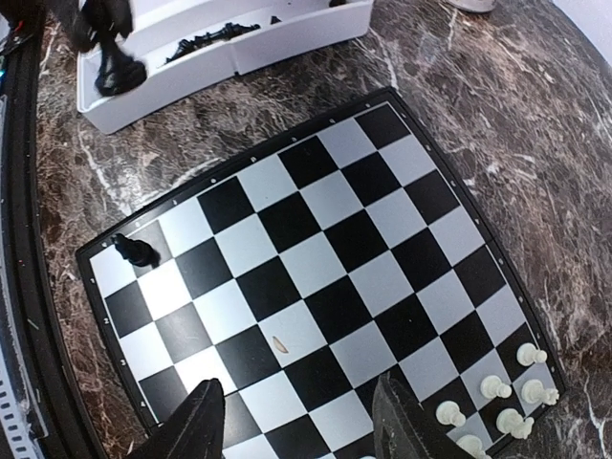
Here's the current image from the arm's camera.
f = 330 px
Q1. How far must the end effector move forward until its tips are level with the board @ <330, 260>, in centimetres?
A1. That'd be 11.3 centimetres.

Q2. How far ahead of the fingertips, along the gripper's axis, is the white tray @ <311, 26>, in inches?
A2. I'd say 8.9 inches.

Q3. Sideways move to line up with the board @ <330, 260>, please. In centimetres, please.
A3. About 2.0 centimetres right.

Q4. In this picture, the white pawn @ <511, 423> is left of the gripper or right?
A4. Right, that's it.

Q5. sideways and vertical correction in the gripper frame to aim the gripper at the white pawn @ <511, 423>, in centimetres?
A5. In the tool frame, pointing the fingers straight at the white pawn @ <511, 423> calls for a shift of 13.8 centimetres right and 9.2 centimetres down.

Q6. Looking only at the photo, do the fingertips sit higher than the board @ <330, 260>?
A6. No.

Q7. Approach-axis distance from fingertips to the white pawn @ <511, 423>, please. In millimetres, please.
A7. I'd say 25 millimetres.

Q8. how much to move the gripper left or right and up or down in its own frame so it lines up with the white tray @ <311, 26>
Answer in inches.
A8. To line the gripper up with the white tray @ <311, 26> in its own frame, it should move 0.4 inches right and 5.4 inches up.

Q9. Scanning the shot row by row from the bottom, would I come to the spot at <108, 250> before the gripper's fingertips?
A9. No.

